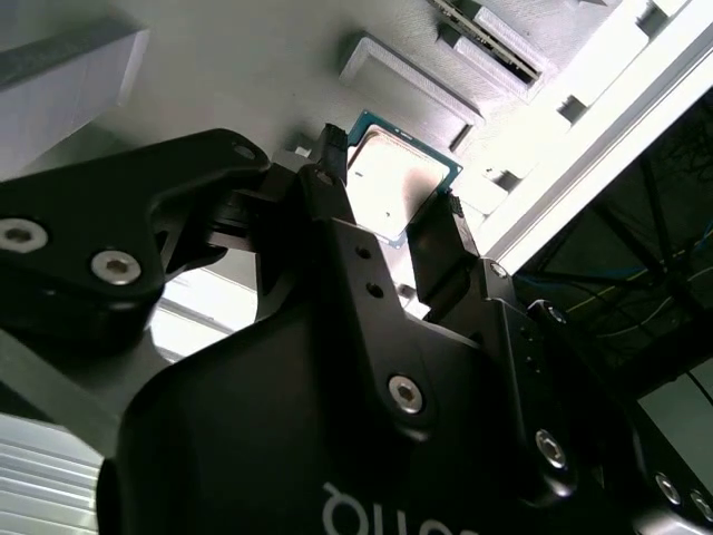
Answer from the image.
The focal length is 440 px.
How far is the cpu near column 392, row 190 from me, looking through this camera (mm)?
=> 153 mm
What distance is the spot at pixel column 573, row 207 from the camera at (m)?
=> 0.214 m
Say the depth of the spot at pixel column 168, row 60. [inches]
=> 6.6 in
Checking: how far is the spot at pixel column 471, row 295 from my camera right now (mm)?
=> 120 mm
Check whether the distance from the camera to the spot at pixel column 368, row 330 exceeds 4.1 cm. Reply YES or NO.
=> YES
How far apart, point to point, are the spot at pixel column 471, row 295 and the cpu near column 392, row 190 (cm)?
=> 5.1 cm
